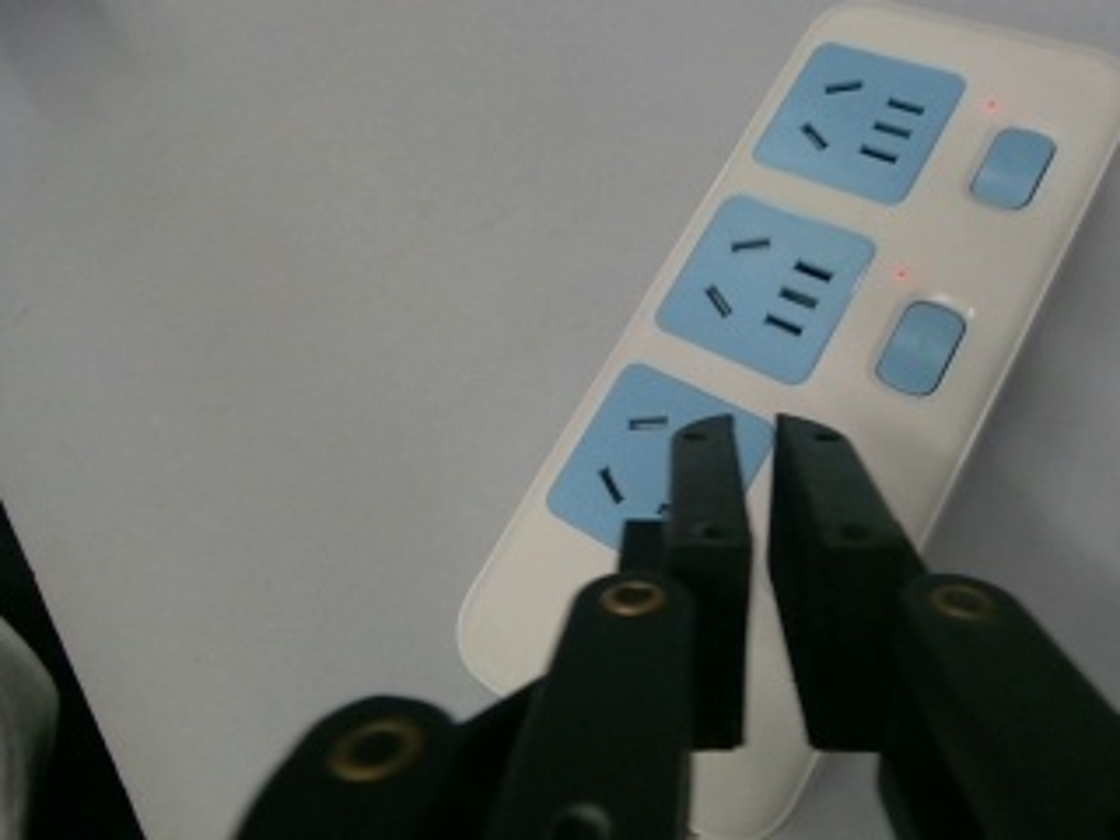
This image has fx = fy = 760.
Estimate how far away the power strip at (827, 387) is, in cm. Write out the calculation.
True size ≈ 6.9 cm
Edges: (655, 284), (961, 468)
Size in pixels = √((961 - 655)² + (468 - 284)²) = 357 px
Depth = focal length · true size / size in pixels = 760 · 6.9 / 357 = 14.7 cm
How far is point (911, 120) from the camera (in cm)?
15.4
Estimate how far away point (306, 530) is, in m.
0.196
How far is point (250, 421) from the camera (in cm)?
21.2
